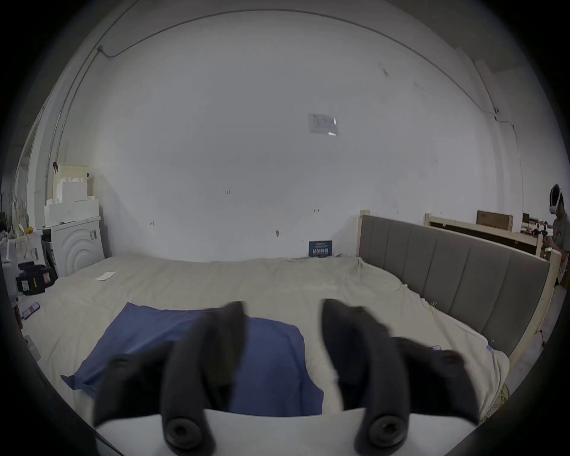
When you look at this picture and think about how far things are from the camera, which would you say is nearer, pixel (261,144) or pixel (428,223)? pixel (261,144)
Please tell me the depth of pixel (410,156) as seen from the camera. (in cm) 114.9
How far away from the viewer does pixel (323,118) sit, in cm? 104.3
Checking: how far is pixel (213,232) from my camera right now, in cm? 109.8
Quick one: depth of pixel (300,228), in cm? 115.6
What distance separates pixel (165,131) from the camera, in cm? 93.4
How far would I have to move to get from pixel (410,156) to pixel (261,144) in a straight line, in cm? 128.1
